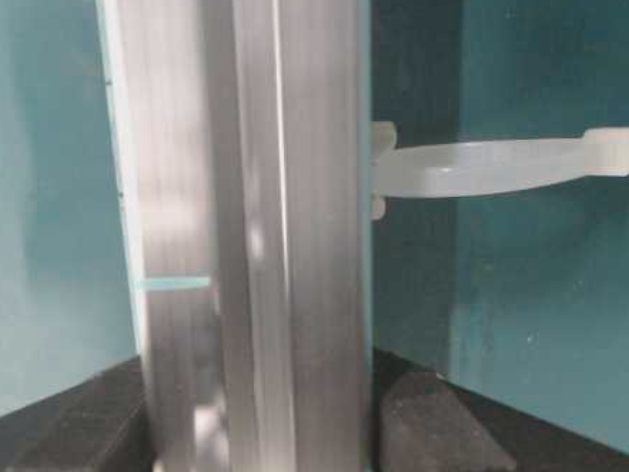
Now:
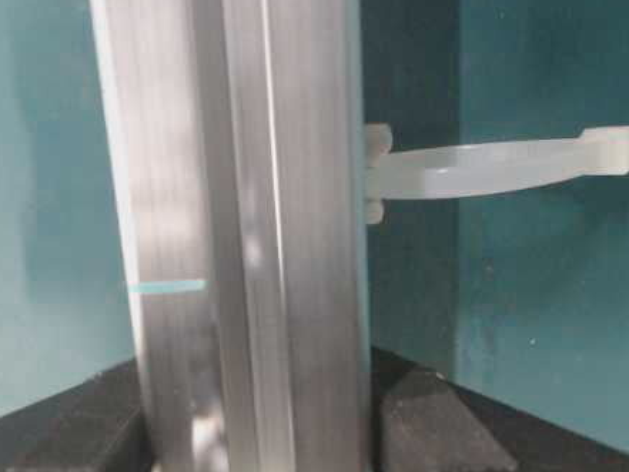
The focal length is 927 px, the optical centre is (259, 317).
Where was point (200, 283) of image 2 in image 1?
[205, 280]
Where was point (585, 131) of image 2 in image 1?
[587, 132]
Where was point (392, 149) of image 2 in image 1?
[397, 146]
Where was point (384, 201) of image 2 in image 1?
[386, 199]
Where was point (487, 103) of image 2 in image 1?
[489, 102]
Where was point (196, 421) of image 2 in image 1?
[198, 419]
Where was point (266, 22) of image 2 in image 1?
[273, 23]
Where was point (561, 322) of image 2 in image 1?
[558, 321]
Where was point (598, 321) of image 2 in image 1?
[595, 320]
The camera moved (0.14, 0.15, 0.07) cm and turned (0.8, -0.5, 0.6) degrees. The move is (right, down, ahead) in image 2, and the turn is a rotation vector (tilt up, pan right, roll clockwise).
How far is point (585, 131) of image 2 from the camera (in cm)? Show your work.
Match in image 1: (587, 132)
Lens distortion: small
Without the rotation = (587, 132) rotated by (-0.8, 0.5, -0.6) degrees = (593, 141)
Parallax in y = 141 - 131 = 10 px
Pixels from centre = 141 - 317 = -176 px
Depth = (focal length * move down - pixels from centre * move ahead) / parallax = (927 * 0.15 - (-176) * 0.07) / 10 = (139.05 - (-12.32)) / 10 = 151.37 / 10 = 15.1 cm
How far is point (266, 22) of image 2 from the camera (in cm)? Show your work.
Match in image 1: (273, 23)
Lens distortion: small
Without the rotation = (273, 23) rotated by (-0.8, 0.5, -0.6) degrees = (278, 37)
Parallax in y = 37 - 22 = 15 px
Pixels from centre = 37 - 317 = -280 px
Depth = (focal length * move down - pixels from centre * move ahead) / parallax = (927 * 0.15 - (-280) * 0.07) / 15 = (139.05 - (-19.6)) / 15 = 158.65 / 15 = 10.6 cm
